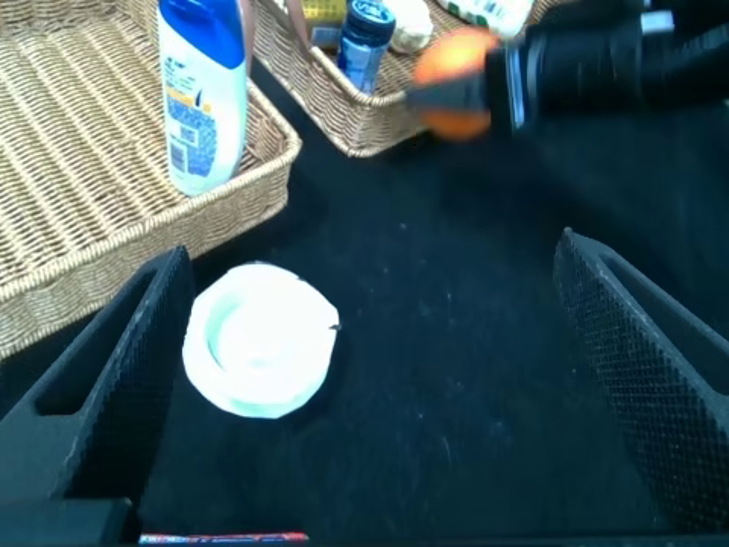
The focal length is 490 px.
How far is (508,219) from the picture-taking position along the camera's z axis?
18.92 inches

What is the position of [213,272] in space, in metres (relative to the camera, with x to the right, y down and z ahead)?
(-0.117, -0.001, 0.374)

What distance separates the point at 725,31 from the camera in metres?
0.24

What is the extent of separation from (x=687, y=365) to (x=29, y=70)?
51.0 centimetres

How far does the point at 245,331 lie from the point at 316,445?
0.299 ft

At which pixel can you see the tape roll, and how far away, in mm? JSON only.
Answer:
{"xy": [261, 338], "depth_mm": 337}

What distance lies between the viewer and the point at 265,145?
399 millimetres

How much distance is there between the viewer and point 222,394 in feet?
1.02

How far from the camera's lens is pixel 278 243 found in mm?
402

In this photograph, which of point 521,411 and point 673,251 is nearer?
point 521,411

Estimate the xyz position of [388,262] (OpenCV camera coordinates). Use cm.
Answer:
(1.9, -1.0, 42.0)

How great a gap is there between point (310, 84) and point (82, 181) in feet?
0.72

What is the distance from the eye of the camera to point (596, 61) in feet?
0.93

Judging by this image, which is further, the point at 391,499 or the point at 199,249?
the point at 199,249

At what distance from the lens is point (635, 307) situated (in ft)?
0.32

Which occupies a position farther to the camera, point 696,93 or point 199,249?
point 199,249

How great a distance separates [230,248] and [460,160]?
256 mm

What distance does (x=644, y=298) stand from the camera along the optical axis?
0.10 m
